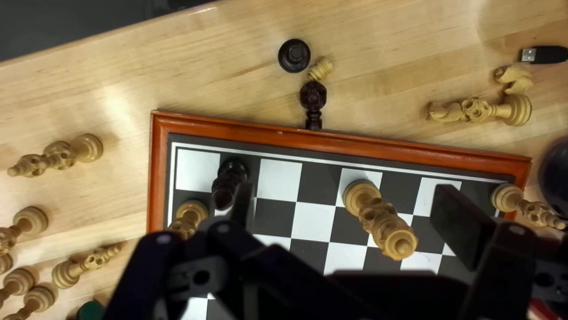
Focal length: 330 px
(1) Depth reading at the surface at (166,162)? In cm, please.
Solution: 31.6 cm.
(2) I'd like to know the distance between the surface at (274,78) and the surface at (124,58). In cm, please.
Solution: 14.4 cm.
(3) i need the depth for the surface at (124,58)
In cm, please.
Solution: 31.3 cm.
